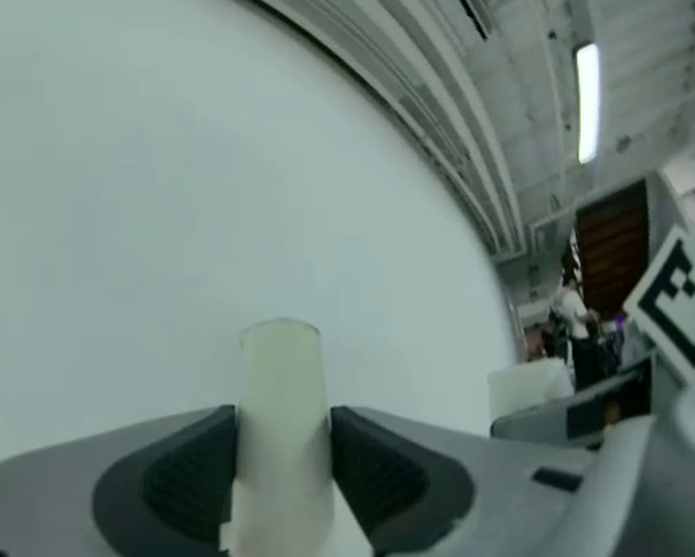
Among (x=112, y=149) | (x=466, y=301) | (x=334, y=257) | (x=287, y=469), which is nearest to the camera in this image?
(x=287, y=469)

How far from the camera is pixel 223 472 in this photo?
8.3 centimetres

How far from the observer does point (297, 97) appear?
55.5 centimetres

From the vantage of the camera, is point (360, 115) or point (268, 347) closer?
point (268, 347)

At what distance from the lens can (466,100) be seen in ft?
4.265

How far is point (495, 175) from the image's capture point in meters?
1.955

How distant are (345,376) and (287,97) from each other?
0.633 metres

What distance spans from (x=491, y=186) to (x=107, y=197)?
246.2 centimetres

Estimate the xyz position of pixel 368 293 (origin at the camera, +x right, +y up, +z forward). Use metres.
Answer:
(0.040, -0.027, 0.464)

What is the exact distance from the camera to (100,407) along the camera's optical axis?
0.114 metres

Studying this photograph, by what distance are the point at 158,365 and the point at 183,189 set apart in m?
0.201

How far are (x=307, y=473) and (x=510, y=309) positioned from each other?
14.613 feet

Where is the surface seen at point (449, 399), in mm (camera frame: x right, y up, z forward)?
(294, -330, 640)

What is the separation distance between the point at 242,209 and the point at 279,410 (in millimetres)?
274

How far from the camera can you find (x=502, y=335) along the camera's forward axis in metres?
2.024

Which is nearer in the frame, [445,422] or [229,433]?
[229,433]

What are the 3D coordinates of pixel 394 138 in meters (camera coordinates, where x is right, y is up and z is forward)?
(0.259, 0.706, 1.169)

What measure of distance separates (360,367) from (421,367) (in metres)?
0.237

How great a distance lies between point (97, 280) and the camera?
0.461ft

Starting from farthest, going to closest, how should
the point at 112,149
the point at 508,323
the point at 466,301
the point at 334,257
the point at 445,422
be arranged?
the point at 508,323, the point at 466,301, the point at 445,422, the point at 334,257, the point at 112,149

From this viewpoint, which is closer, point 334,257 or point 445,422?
point 334,257

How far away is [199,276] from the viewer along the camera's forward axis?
22.1cm

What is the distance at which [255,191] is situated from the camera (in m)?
0.325
